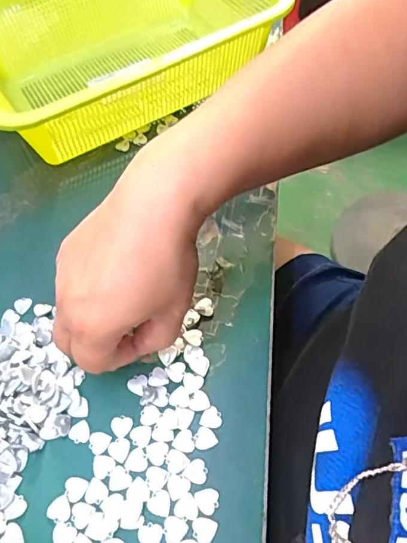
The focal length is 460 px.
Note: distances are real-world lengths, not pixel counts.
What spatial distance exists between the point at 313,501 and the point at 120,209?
0.162 metres

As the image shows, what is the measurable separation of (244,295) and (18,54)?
32.8 centimetres

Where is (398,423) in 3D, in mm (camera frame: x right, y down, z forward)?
(71, 56, 174)

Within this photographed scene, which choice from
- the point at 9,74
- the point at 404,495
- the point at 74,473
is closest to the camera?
the point at 404,495

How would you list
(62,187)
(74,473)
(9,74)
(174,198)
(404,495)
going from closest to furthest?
(404,495) → (174,198) → (74,473) → (62,187) → (9,74)

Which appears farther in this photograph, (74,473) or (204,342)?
(204,342)

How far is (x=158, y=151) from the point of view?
226 mm

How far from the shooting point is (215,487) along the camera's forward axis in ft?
0.824

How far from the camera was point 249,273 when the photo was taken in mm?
322

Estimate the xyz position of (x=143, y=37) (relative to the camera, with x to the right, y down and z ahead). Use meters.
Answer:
(-0.063, -0.246, 0.481)

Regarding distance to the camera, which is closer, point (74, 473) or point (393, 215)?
point (74, 473)

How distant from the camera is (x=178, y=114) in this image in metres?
0.418

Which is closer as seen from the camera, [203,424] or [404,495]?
[404,495]

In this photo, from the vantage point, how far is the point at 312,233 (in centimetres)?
128.9

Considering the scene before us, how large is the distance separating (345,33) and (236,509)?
252mm

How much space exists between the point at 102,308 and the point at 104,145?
21.8cm

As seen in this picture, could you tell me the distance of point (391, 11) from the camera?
23.5cm

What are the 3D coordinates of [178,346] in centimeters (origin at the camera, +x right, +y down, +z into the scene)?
(-1.6, 4.7, 29.5)

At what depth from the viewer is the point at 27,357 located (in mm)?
287

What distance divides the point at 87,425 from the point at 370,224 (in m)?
1.050

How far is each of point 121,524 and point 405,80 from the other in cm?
27.3

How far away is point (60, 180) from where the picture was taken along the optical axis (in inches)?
15.02

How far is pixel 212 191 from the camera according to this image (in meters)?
0.228
